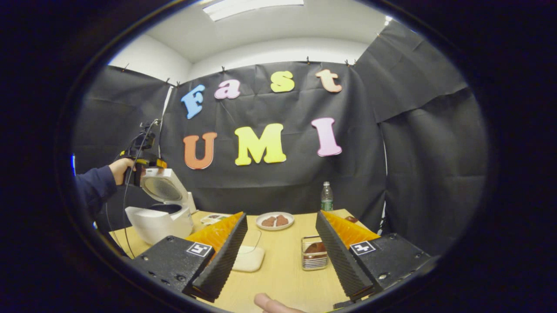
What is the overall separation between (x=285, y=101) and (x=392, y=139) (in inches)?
33.12

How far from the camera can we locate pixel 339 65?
92.7 centimetres

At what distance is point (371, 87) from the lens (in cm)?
77.0

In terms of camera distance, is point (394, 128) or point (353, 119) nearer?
point (394, 128)

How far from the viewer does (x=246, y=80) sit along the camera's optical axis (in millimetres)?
974

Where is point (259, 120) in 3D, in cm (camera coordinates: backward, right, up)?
(-95.3, -13.8, 32.1)

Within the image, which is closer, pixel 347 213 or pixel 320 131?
pixel 347 213

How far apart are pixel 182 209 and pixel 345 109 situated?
118.3cm

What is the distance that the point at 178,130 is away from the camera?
36.87 inches

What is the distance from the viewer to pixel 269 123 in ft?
3.121

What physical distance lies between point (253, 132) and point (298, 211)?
2.267ft

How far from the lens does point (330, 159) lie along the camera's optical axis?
87.3 cm

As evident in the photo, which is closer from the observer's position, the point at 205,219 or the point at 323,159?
the point at 205,219

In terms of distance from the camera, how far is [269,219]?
0.681 metres

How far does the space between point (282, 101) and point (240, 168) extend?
2.065 ft

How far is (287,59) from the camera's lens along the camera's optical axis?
1.001 metres

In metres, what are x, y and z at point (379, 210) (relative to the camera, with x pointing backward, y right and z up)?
(-0.807, 0.784, -0.449)
